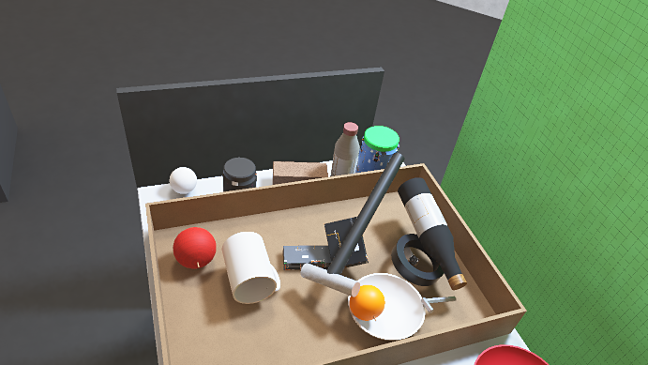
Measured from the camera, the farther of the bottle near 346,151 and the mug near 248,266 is the bottle.
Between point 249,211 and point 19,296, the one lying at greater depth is point 19,296.
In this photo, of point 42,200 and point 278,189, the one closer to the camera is point 278,189.
